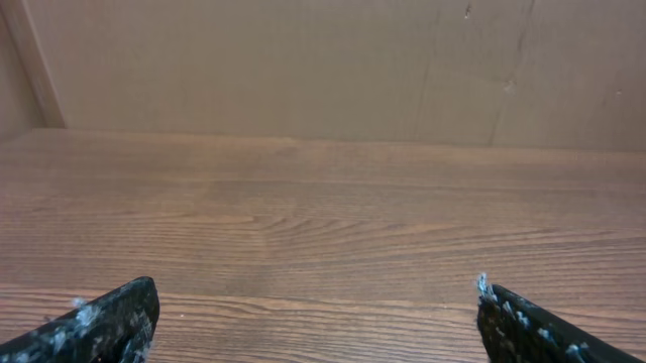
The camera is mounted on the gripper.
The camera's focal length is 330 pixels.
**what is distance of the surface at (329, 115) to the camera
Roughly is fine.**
61 centimeters

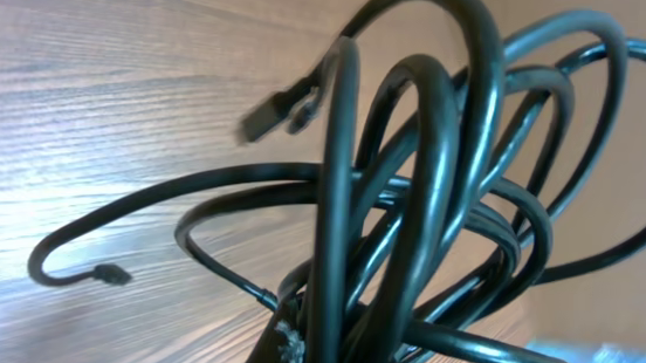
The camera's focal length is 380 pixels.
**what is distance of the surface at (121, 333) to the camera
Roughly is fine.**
35 centimeters

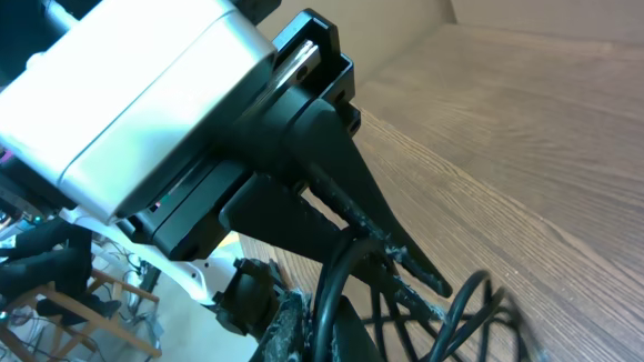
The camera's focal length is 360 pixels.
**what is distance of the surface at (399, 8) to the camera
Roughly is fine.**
100 centimeters

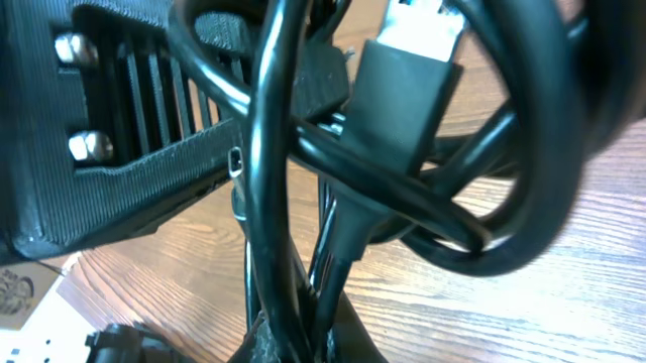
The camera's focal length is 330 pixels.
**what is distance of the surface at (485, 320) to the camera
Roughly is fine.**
35 centimeters

